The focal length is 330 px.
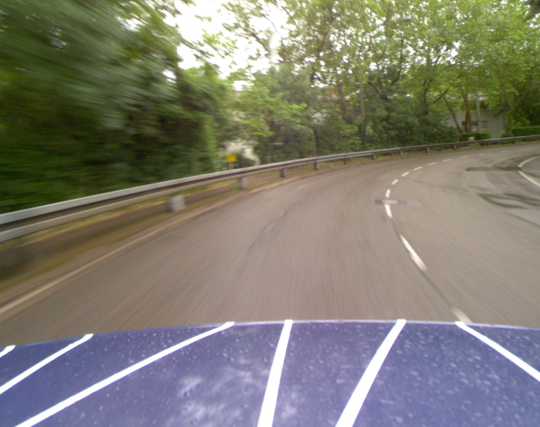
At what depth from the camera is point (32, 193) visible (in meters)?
8.02

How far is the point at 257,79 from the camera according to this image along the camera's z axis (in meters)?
22.3

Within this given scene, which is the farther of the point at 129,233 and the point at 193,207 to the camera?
the point at 193,207

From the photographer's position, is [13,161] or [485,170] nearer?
[13,161]

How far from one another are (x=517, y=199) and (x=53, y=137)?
12.9 m

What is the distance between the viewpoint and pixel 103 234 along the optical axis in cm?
690

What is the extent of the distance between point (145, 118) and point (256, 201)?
4136 mm

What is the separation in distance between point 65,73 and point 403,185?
10972mm

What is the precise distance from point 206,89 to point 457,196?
8850 mm

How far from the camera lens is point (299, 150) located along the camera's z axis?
21.4 metres

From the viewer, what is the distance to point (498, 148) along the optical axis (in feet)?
92.8

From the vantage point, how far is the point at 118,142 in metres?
9.97

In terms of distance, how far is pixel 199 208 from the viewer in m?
9.03

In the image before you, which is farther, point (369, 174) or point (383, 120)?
point (383, 120)

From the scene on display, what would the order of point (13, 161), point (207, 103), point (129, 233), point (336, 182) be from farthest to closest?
point (336, 182) → point (207, 103) → point (13, 161) → point (129, 233)

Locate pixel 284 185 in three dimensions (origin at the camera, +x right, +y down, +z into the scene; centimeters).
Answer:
(61, -119, 1365)

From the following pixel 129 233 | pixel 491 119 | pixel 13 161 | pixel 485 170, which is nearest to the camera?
pixel 129 233

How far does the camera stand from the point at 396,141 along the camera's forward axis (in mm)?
30693

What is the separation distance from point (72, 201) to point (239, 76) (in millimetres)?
17738

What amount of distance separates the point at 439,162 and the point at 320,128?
963 cm

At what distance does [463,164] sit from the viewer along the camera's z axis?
18.5 m

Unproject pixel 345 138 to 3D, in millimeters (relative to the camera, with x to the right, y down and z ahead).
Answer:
(6006, -5845, 25311)

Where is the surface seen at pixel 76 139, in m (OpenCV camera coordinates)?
(-5.19, -2.00, 9.07)
